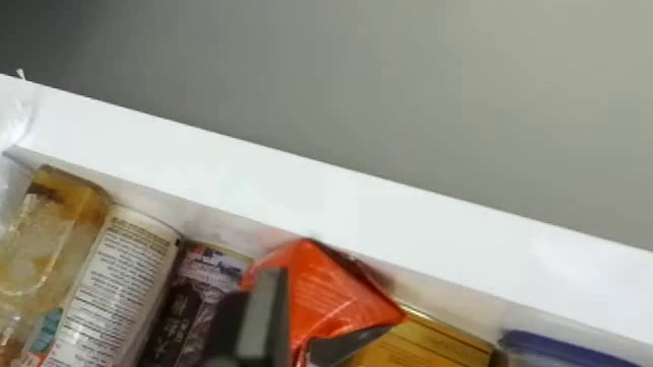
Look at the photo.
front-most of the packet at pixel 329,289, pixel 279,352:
pixel 279,352
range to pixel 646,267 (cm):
31.4
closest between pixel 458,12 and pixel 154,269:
pixel 154,269
